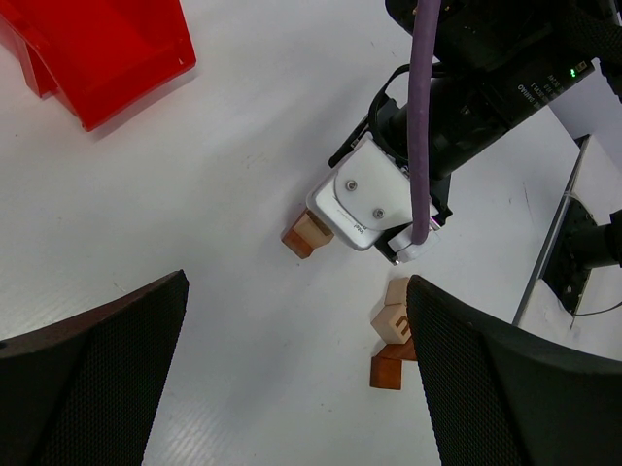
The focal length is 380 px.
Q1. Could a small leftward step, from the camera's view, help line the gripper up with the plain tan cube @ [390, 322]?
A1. no

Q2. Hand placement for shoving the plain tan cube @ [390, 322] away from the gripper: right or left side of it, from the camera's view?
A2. left

